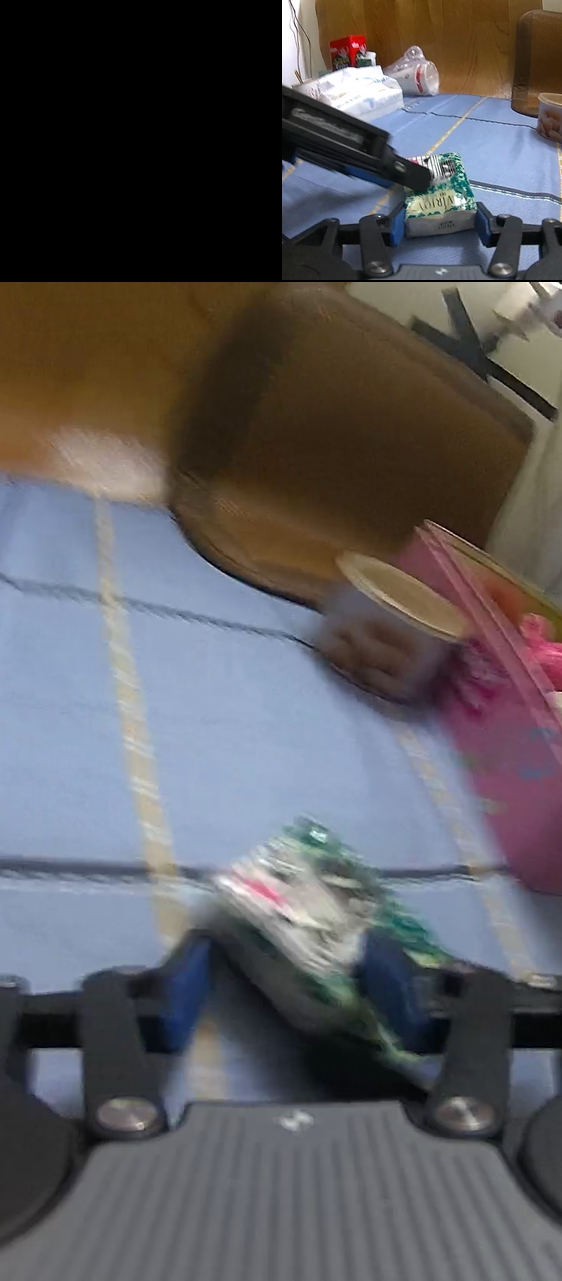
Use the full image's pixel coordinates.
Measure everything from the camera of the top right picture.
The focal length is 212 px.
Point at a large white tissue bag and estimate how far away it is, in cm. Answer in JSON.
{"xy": [360, 94], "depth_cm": 33.8}
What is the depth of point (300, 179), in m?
0.219
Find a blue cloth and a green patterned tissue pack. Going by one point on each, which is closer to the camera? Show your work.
Blue cloth: at (502, 150), depth ≈ 25.0 cm
Green patterned tissue pack: at (445, 189), depth ≈ 14.0 cm
Compare the depths: 14.0 < 25.0
Answer: green patterned tissue pack
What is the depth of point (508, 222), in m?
0.090
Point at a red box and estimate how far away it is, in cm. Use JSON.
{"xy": [346, 50], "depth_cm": 50.0}
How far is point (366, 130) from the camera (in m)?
0.095
